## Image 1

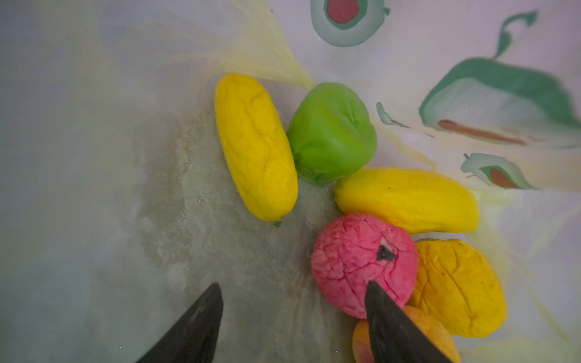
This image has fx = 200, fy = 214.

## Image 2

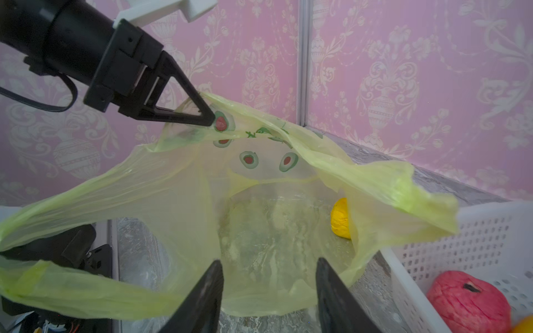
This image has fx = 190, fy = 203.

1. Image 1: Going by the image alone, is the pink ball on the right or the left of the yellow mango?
Right.
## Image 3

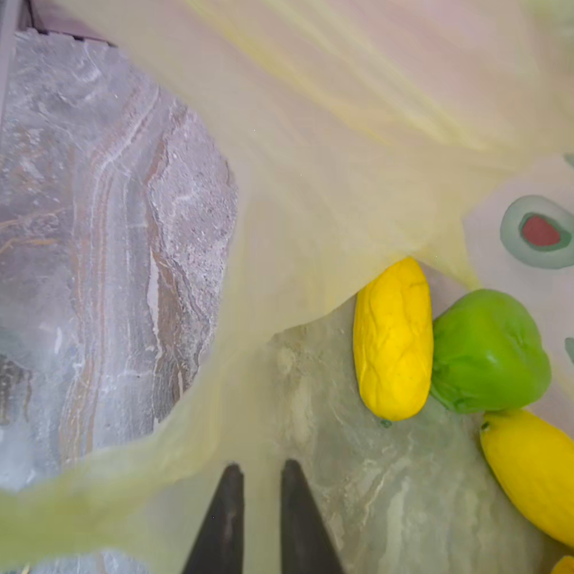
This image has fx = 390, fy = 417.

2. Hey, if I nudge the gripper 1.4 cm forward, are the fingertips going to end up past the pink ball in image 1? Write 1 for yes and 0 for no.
0
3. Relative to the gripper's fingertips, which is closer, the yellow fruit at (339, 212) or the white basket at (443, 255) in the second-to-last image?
The yellow fruit.
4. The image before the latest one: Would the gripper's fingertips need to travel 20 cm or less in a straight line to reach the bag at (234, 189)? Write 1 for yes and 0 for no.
0
